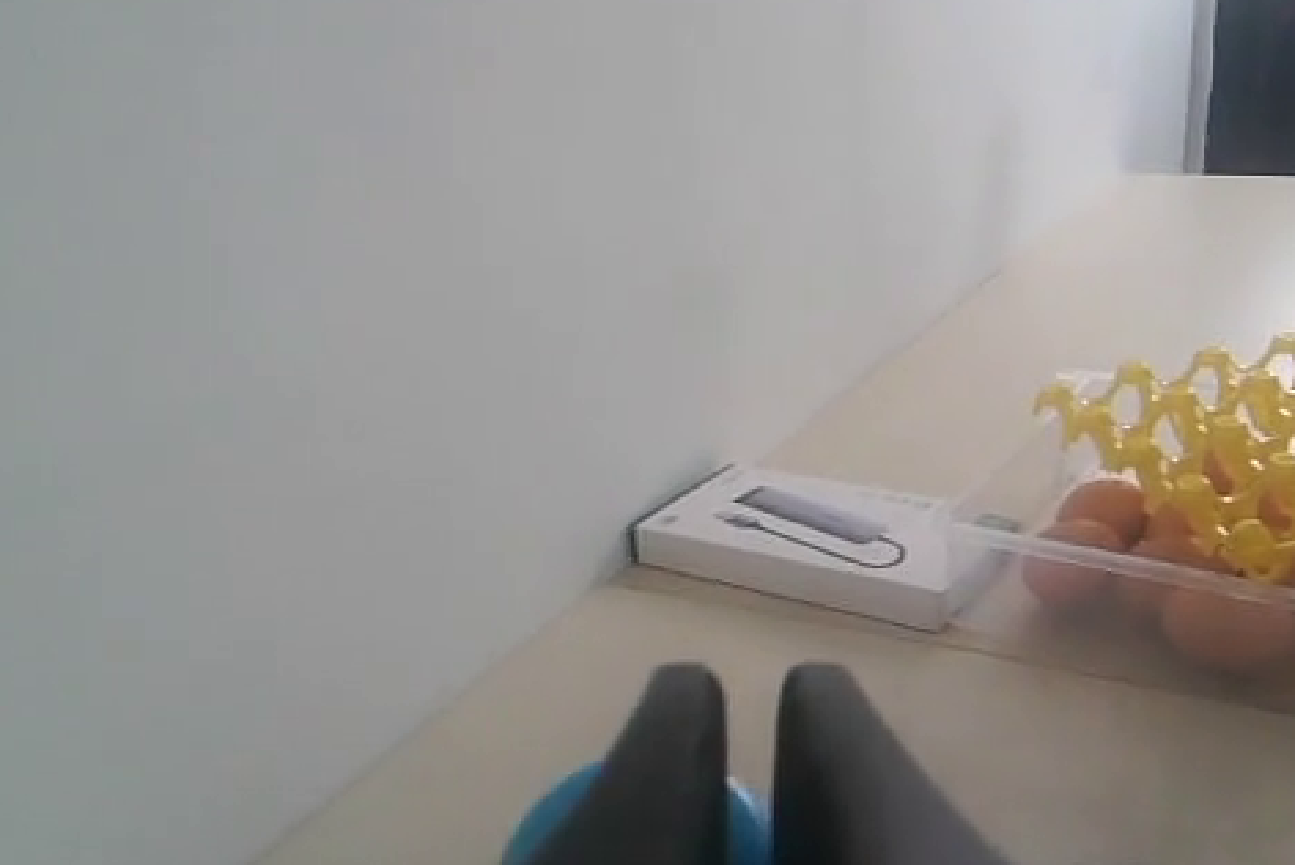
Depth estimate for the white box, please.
around 24.7 inches

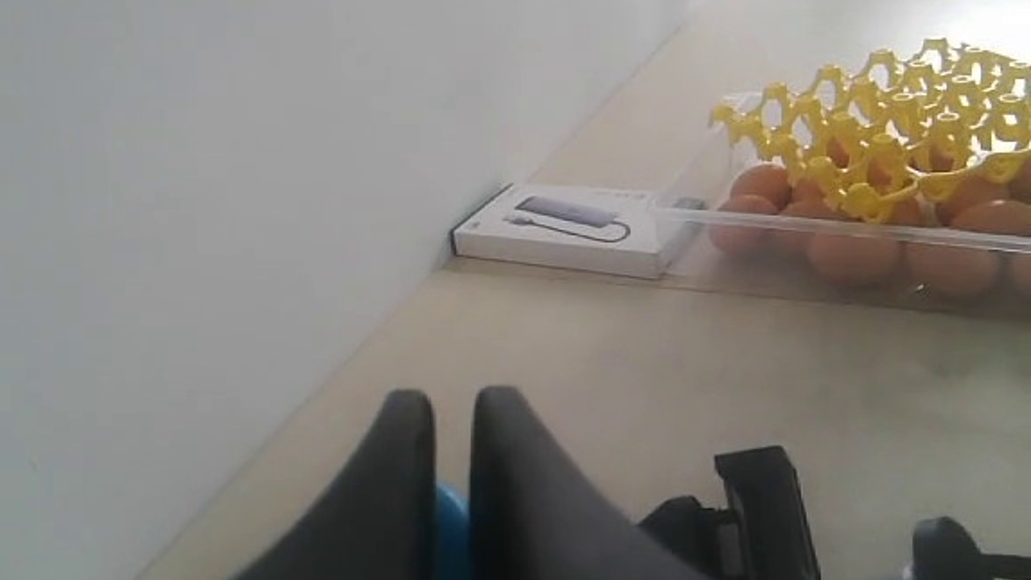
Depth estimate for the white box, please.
around 25.5 inches

